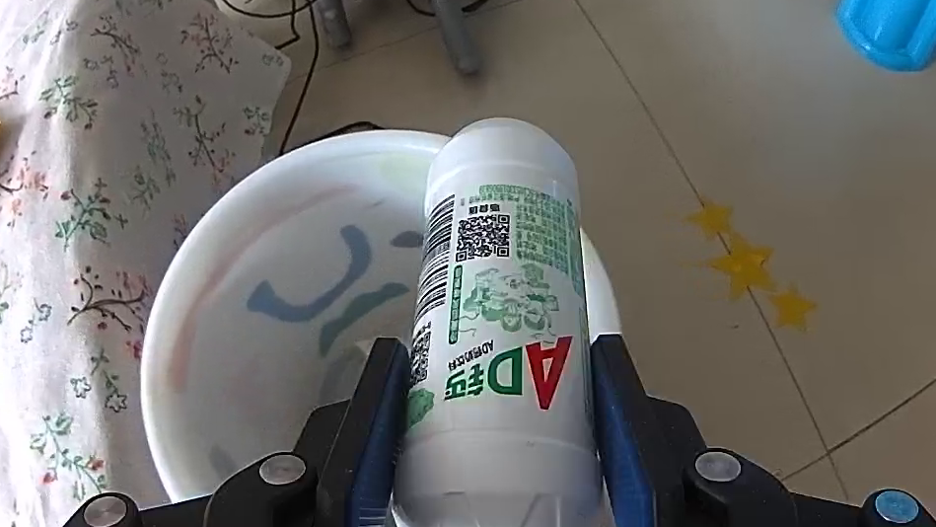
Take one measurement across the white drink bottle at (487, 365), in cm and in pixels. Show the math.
Real span ≈ 3.2 cm
Opposite edges: (412, 359), (589, 374)
Span in pixels = √((589 - 412)² + (374 - 359)²) = 178 px
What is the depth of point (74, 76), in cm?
29.2
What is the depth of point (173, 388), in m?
0.214
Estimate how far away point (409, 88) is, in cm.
67.0
